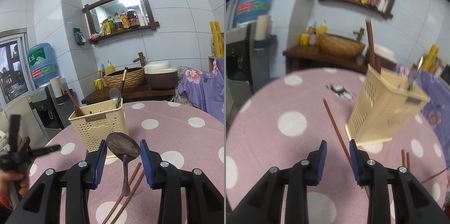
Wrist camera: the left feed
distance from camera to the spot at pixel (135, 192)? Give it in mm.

205 millimetres

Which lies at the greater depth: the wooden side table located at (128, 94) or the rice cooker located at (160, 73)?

The wooden side table

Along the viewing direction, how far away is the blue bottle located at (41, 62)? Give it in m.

0.810 metres

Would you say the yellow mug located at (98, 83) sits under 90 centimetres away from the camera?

No

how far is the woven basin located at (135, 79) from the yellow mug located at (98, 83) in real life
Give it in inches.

19.3 inches

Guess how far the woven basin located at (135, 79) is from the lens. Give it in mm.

835 millimetres

